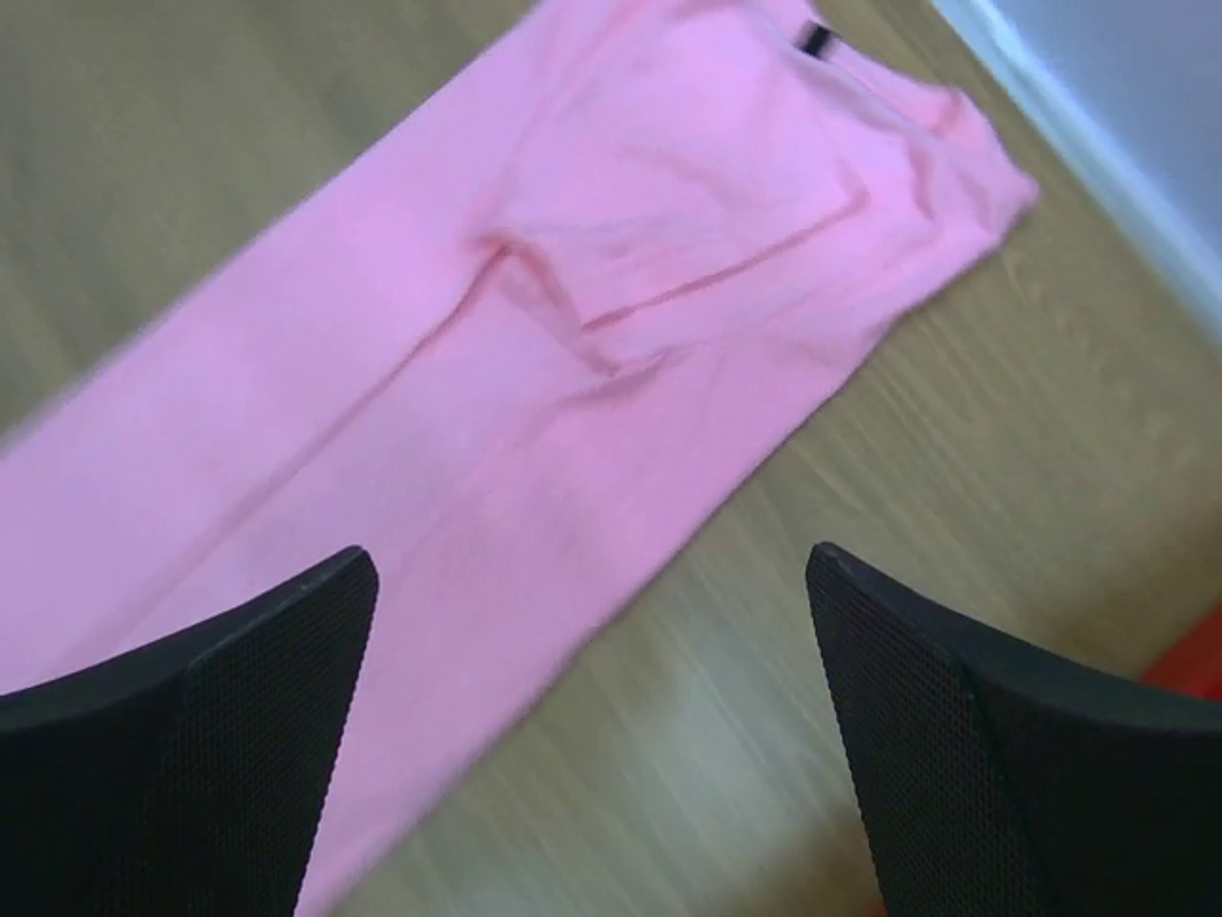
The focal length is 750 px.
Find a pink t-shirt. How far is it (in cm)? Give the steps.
Pixel: (573, 383)
Edges: (298, 207), (657, 569)
Apparent span = √((657 - 298)² + (569 - 207)²) = 510 px
True span ≈ 24.0 cm
Distance = focal length × true span / apparent span = 750 × 24.0 / 510 = 35.3 cm
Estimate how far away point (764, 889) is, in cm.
31.7
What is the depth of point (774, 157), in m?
0.387
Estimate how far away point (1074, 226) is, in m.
0.397
